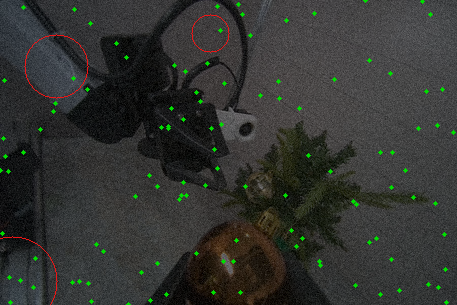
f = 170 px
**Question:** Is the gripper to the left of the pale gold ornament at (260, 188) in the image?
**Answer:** Yes.

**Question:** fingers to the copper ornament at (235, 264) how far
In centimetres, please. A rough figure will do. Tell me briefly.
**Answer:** Close to 3 cm.

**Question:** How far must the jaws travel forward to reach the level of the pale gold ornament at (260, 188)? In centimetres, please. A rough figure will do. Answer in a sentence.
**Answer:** The pale gold ornament at (260, 188) is 18 cm ahead.

